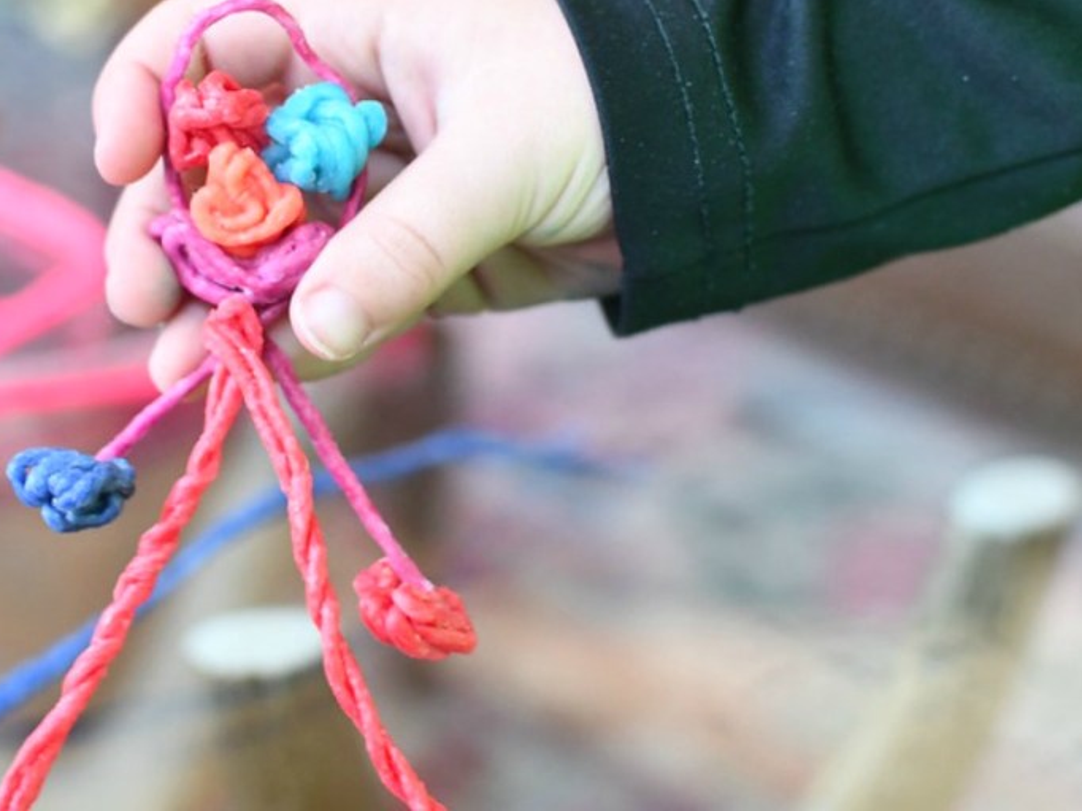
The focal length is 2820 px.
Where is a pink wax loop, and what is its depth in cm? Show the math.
Pixel: (224, 196)
Edges: (221, 3), (267, 319)
Apparent span = √((267 − 221)² + (319 − 3)²) = 319 px
Physical span ≈ 6.0 cm
Depth = focal length × physical span / apparent span = 2820 × 6.0 / 319 = 53.0 cm
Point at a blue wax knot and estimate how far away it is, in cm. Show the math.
Pixel: (72, 486)
Edges: (7, 475), (134, 492)
Apparent span = √((134 − 7)² + (492 − 475)²) = 128 px
Physical span ≈ 2.3 cm
Depth = focal length × physical span / apparent span = 2820 × 2.3 / 128 = 50.7 cm
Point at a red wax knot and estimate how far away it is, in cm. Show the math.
Pixel: (413, 613)
Edges: (356, 583), (473, 648)
Apparent span = √((473 − 356)² + (648 − 583)²) = 134 px
Physical span ≈ 2.4 cm
Depth = focal length × physical span / apparent span = 2820 × 2.4 / 134 = 50.5 cm
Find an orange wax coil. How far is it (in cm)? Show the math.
Pixel: (243, 202)
Edges: (210, 170), (280, 234)
Apparent span = √((280 − 210)² + (234 − 170)²) = 95 px
Physical span ≈ 1.8 cm
Depth = focal length × physical span / apparent span = 2820 × 1.8 / 95 = 53.4 cm
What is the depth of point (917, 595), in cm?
72.3
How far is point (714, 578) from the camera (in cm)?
74.6
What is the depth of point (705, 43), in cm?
56.5
